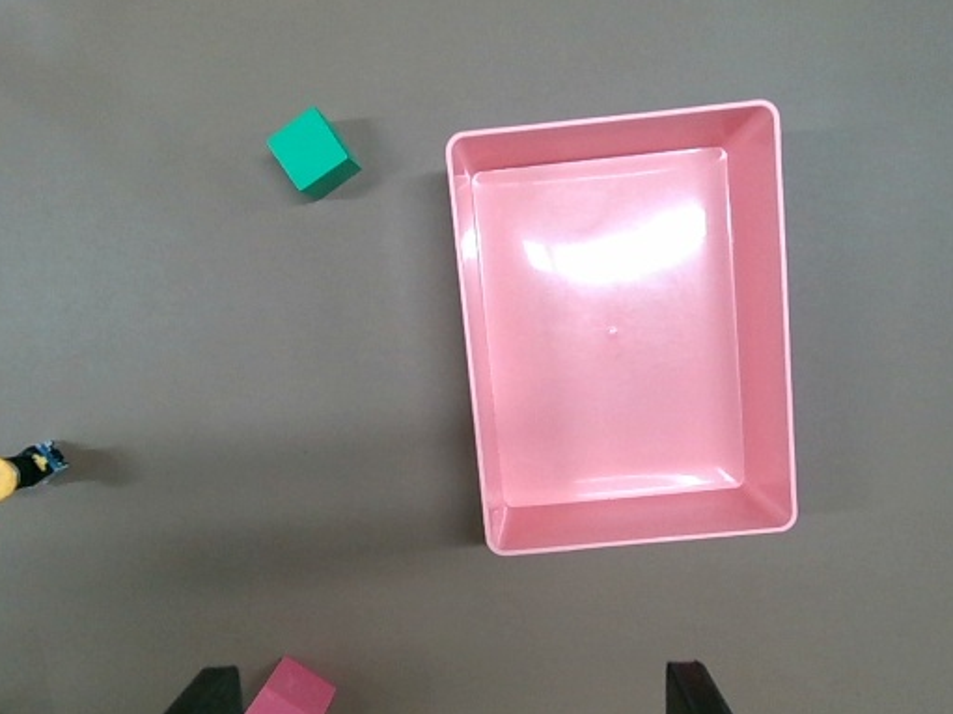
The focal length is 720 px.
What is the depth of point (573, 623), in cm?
67.8
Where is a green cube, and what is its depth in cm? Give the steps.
Location: (308, 148)
Edge pixels: (291, 123), (335, 187)
Size in pixels = sqrt((335 - 291)^2 + (187 - 123)^2) = 78 px
Real size: about 6.0 cm
Depth = focal length * real size / size in pixels = 720 * 6.0 / 78 = 55.4 cm
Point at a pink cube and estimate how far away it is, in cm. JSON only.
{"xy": [288, 707], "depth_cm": 64.0}
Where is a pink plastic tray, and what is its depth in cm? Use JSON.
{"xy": [620, 239], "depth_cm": 62.3}
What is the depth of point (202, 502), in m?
0.674
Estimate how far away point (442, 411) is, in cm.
65.3
